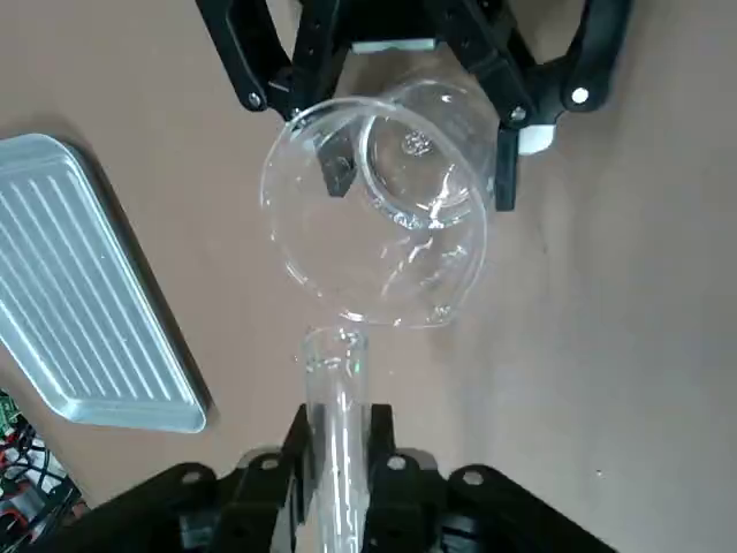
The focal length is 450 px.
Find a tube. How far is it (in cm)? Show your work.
Location: (334, 350)
Edges: (313, 441), (366, 439)
Apparent size = sqrt((366 - 313)^2 + (441 - 439)^2) = 53 px
True size ≈ 1.5 cm
Distance = focal length * true size / apparent size = 450 * 1.5 / 53 = 12.7 cm
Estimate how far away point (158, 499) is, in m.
0.095
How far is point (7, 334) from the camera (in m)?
0.408
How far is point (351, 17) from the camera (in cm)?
14.8
